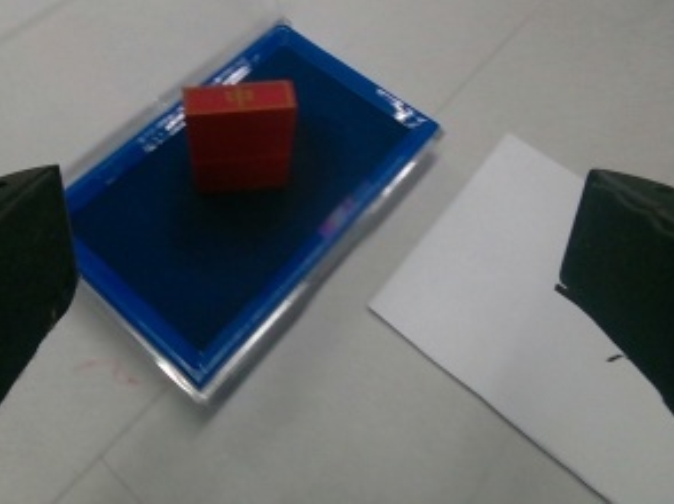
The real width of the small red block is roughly 3.3 centimeters.
